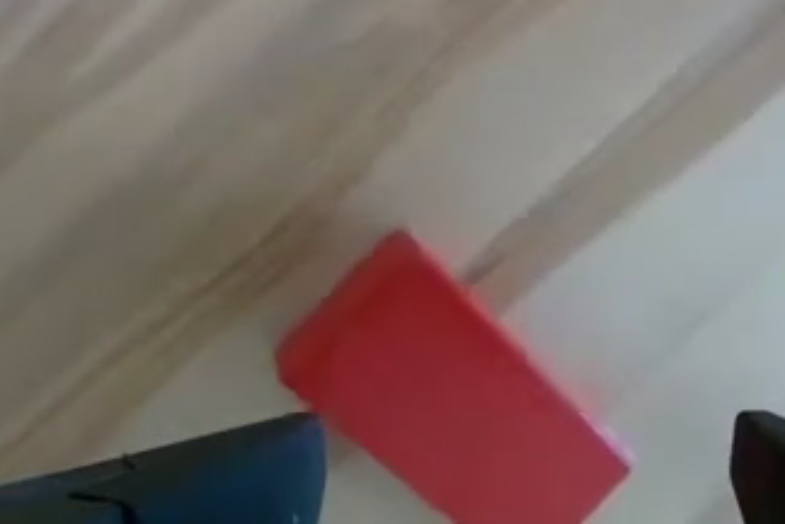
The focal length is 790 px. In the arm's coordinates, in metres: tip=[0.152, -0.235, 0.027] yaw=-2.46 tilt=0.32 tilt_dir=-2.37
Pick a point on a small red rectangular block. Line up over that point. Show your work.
Small red rectangular block: pixel (451, 408)
Going straight down, the gripper lands at: (466, 377)
Gap right in the image ≈ -0.003 m
Gap up in the image ≈ -0.005 m
Image right, in the arm's axes = (cos(yaw), sin(yaw)) = (cos(-2.46), sin(-2.46)) = (-0.777, -0.630)
Image up, in the arm's axes = (-sin(yaw), cos(yaw)) = (0.630, -0.777)
Move = gap right · image right + gap up · image up = -0.003 · (-0.777, -0.630) + (-0.005) · (0.630, -0.777) = (-0.001, 0.006) m
New position = tip + move = (0.152, -0.235) + (-0.001, 0.006) = (0.151, -0.229) m
Distance to move = √((-0.001)² + 0.006²) = 0.006 m
Already lined up (within 0.02 m)? 0.006 < 0.02, so yes
